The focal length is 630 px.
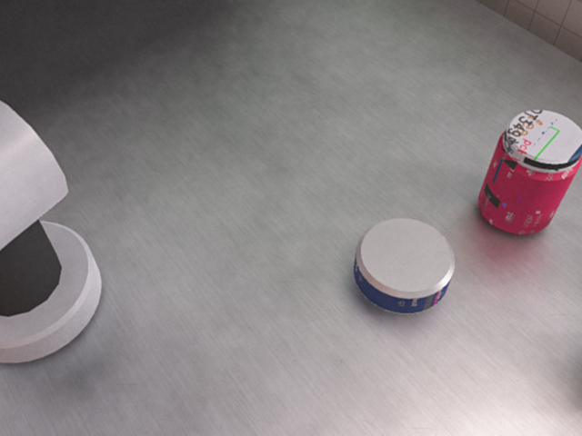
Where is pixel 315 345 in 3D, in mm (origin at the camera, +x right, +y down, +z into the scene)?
(20, 109, 540)

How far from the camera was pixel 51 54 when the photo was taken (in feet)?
2.58

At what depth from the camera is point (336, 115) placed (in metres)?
0.71

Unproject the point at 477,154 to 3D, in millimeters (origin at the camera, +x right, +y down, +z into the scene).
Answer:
(196, -66, 676)

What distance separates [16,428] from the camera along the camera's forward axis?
1.620 feet

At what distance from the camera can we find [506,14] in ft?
2.79

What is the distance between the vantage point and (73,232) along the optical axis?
1.874 ft

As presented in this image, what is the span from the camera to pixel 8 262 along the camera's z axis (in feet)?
1.54

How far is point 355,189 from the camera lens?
64.7 cm

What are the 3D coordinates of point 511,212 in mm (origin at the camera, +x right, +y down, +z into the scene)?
(200, -5, 585)

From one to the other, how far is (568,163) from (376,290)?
18.9 centimetres

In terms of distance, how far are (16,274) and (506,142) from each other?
0.42 meters

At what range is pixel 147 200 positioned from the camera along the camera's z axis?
25.15 inches

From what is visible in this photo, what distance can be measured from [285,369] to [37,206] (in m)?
0.24

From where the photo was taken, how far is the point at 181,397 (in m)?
0.51

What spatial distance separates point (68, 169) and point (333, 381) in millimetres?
361
